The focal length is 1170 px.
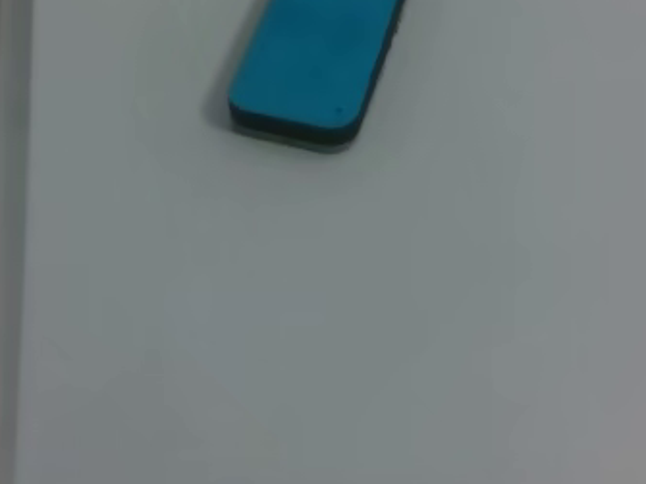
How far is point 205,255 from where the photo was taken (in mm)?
388

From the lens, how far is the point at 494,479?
34.1cm

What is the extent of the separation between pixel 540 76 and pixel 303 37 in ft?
0.29

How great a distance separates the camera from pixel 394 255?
1.268 feet

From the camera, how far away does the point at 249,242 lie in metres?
0.39

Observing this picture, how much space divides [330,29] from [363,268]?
0.279 feet

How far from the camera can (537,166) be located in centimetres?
40.6

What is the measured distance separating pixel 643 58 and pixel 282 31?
0.435 feet

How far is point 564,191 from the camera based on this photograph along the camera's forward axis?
1.308 feet

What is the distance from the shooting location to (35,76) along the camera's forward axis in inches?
17.13

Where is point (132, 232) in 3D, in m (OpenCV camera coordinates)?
(-0.065, -0.003, 0.395)

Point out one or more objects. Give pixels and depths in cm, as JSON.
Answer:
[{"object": "eraser", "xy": [326, 26], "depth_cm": 40.4}]

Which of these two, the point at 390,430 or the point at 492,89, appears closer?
the point at 390,430

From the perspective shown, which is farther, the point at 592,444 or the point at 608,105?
the point at 608,105

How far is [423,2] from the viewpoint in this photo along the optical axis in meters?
0.43

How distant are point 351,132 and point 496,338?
0.275 feet

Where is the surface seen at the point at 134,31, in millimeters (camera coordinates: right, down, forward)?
(-72, -80, 440)
